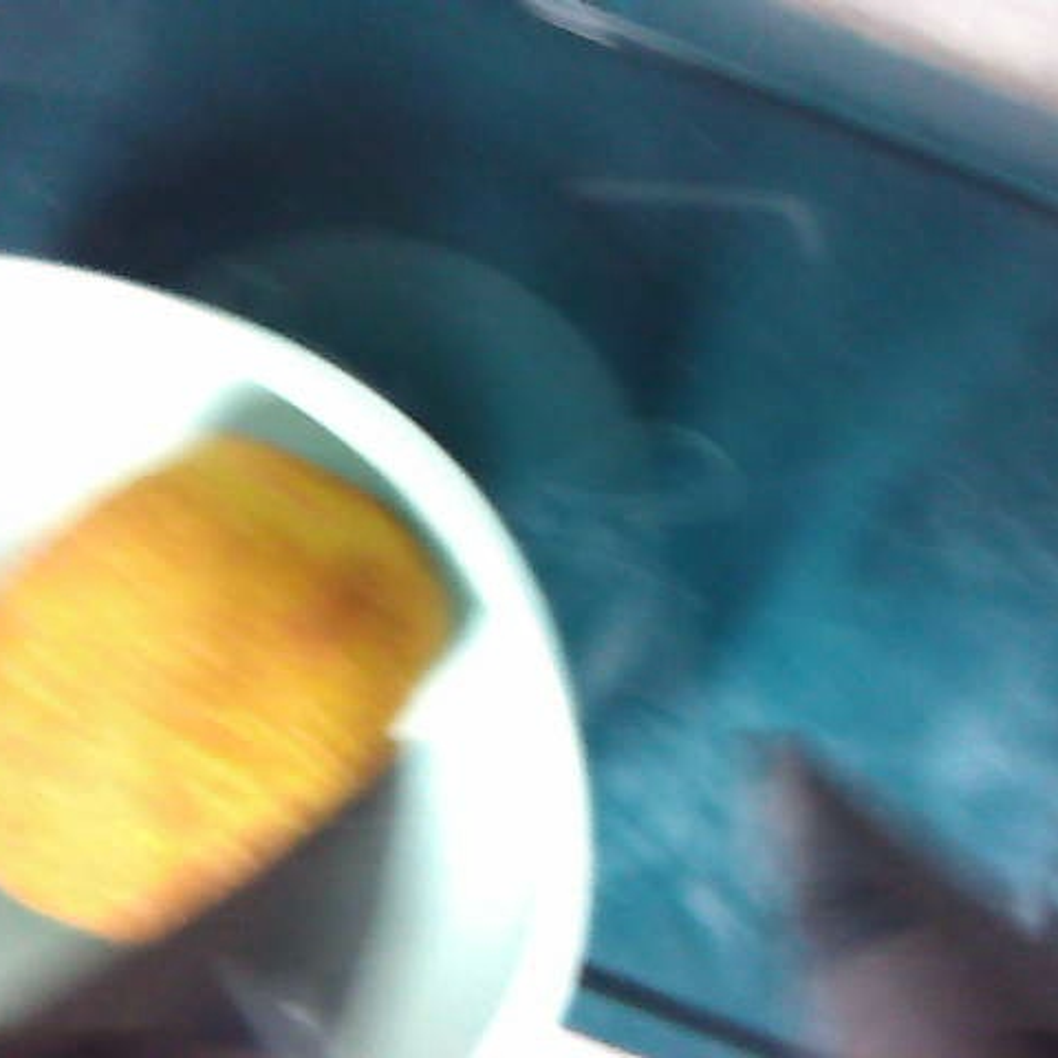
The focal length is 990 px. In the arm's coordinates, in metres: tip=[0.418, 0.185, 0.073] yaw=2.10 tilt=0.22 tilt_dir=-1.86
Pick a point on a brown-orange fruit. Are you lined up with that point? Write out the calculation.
Brown-orange fruit: at (157, 704)
Where the gripper would land: (596, 765)
Error right in the image ≈ -0.046 m
Error up in the image ≈ 0.012 m
Image right, in the arm's axes = (cos(yaw), sin(yaw)) = (cos(2.10), sin(2.10)) = (-0.505, 0.863)
Image up, in the arm's axes = (-sin(yaw), cos(yaw)) = (-0.863, -0.505)
Move = error right * image right + error up * image up = -0.046 * (-0.505, 0.863) + 0.012 * (-0.863, -0.505) = (0.013, -0.046) m
New position = tip + move = (0.418, 0.185) + (0.013, -0.046) = (0.431, 0.139) m
Distance to move = sqrt(0.013^2 + (-0.046)^2) = 0.048 m
Lined up (within 0.02 m)? 0.048 >= 0.02, so no
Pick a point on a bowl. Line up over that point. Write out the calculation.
Bowl: at (430, 970)
Where the gripper would land: (596, 765)
Error right in the image ≈ -0.020 m
Error up in the image ≈ -0.029 m
Image right, in the arm's axes = (cos(yaw), sin(yaw)) = (cos(2.10), sin(2.10)) = (-0.505, 0.863)
Image up, in the arm's axes = (-sin(yaw), cos(yaw)) = (-0.863, -0.505)
Move = error right * image right + error up * image up = -0.020 * (-0.505, 0.863) + (-0.029) * (-0.863, -0.505) = (0.035, -0.003) m
New position = tip + move = (0.418, 0.185) + (0.035, -0.003) = (0.453, 0.182) m
Distance to move = sqrt(0.035^2 + (-0.003)^2) = 0.035 m
Lined up to begin with (within 0.02 m)? 0.035 >= 0.02, so no
